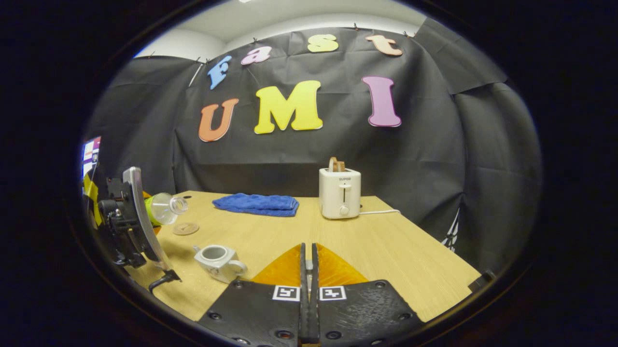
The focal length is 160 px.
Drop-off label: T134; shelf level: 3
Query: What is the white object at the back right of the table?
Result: It is a toaster with bread in its slots.
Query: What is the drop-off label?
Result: T134
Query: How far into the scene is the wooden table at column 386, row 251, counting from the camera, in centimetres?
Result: About 26.8cm.
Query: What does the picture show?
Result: A black two-fingered gripper faces a pale wooden table holding a toaster, a blue cloth and a white vessel, with colorful letters on a black backdrop behind.
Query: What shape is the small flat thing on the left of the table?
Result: Round, like a disc
